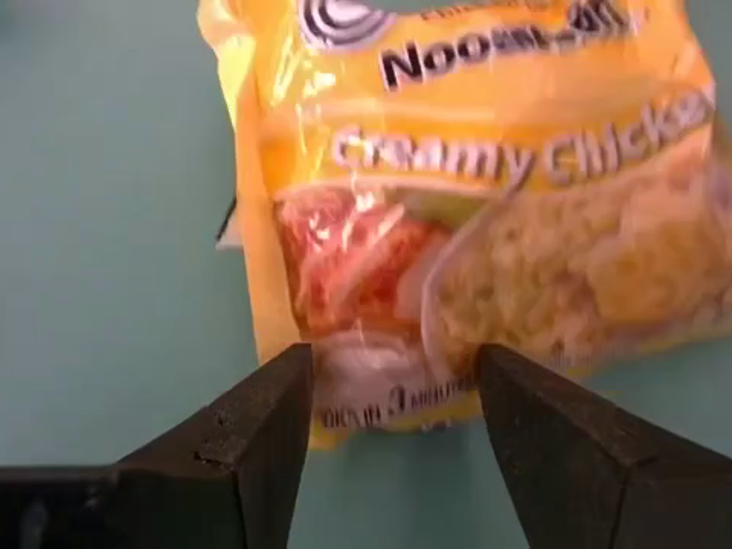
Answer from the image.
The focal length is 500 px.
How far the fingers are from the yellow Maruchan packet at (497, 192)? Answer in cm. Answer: 4.3
